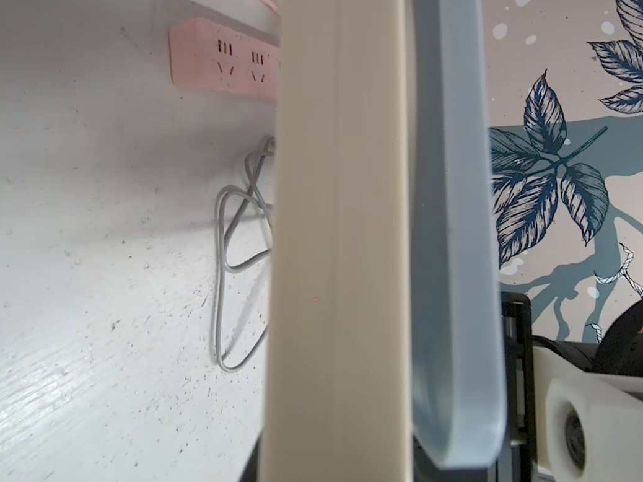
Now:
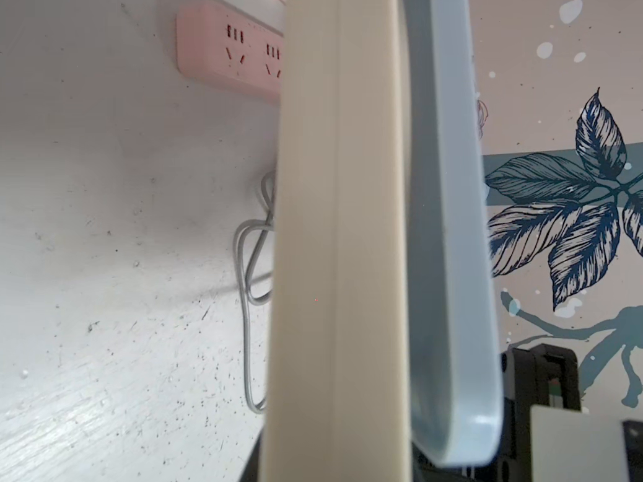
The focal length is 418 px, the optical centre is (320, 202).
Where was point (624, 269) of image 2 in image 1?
[559, 232]
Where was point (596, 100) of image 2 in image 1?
[543, 80]
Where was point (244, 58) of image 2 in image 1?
[233, 69]
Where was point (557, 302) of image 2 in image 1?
[503, 261]
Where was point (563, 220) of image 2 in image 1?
[510, 190]
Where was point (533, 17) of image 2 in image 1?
out of view
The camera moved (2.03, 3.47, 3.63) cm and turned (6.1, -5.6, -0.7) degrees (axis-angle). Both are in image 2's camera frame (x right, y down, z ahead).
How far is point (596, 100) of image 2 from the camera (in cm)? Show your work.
Match in image 1: (543, 80)
Lens distortion: small, but non-square pixels can throw off triangulation
Depth by eye: about 64.6 cm
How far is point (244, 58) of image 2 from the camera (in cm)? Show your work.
Match in image 1: (233, 69)
Lens distortion: small, but non-square pixels can throw off triangulation
Depth by eye: about 29.6 cm
